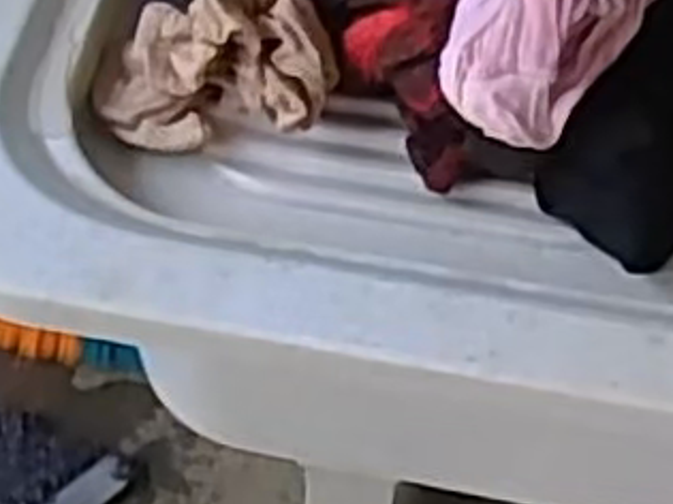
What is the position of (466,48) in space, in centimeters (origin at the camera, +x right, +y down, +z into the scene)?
(4.6, -7.2, 48.3)

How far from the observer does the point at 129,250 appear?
1.600 ft

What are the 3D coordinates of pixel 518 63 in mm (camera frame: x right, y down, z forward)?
(63, -66, 476)

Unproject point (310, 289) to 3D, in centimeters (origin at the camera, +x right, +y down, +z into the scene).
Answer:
(-0.9, 1.3, 48.2)

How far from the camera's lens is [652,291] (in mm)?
506

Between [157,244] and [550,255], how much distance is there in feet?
0.490

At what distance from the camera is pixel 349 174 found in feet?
1.803

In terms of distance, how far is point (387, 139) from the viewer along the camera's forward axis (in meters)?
0.562

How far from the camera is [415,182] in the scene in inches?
21.47

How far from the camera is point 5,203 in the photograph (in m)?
0.498

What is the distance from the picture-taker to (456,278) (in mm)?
493

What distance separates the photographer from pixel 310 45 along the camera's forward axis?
1.762 ft

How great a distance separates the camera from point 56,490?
4.133 ft

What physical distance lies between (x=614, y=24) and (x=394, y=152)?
107 millimetres
